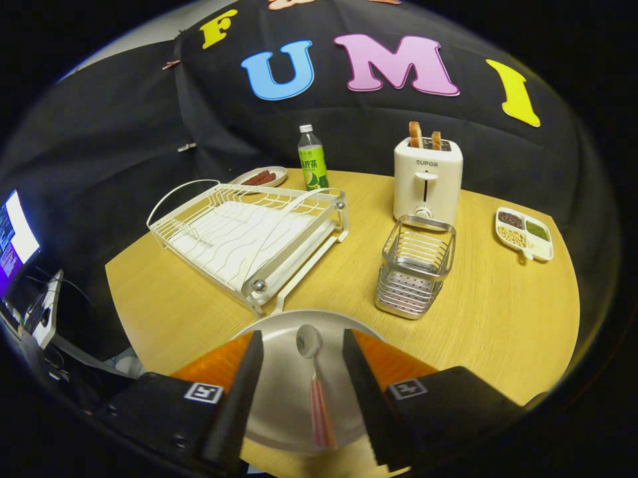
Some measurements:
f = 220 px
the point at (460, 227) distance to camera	14.4 in
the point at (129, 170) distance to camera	24.9 in
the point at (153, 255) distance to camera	17.5 in
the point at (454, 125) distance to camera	18.2 in
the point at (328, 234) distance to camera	15.1 in
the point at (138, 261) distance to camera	16.9 in
